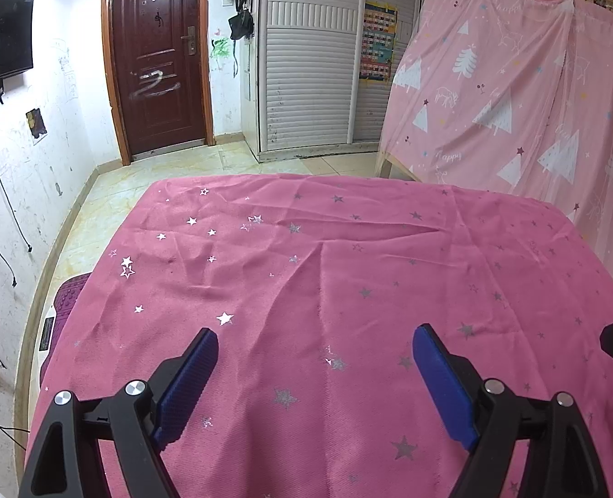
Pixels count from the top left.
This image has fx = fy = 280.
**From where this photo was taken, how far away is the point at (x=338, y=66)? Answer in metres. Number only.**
1.73

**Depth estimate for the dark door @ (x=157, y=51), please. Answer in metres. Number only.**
1.65

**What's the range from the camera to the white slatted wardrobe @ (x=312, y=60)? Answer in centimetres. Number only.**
165

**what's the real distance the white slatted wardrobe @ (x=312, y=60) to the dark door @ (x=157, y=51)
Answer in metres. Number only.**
1.33

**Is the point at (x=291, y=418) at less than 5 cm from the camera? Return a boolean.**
False

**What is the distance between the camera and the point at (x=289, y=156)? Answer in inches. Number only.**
82

